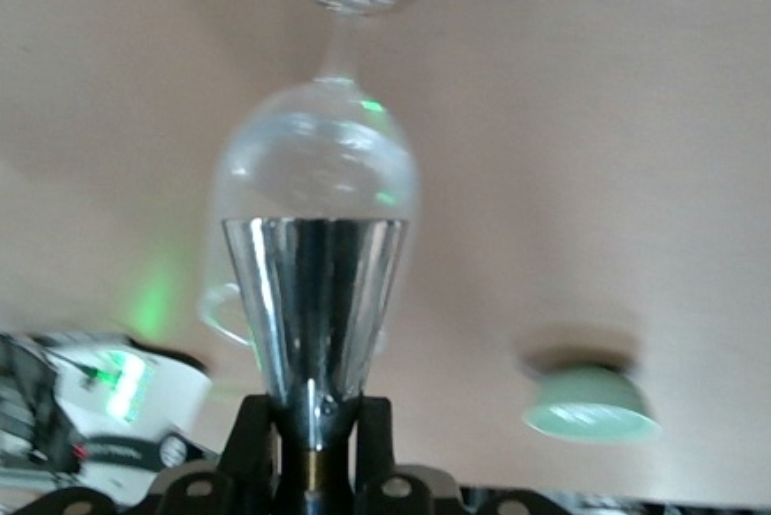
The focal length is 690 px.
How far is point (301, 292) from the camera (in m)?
0.144
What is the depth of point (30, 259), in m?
0.697
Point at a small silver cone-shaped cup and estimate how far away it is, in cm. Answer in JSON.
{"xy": [313, 276], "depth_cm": 14.4}
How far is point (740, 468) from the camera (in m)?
1.029
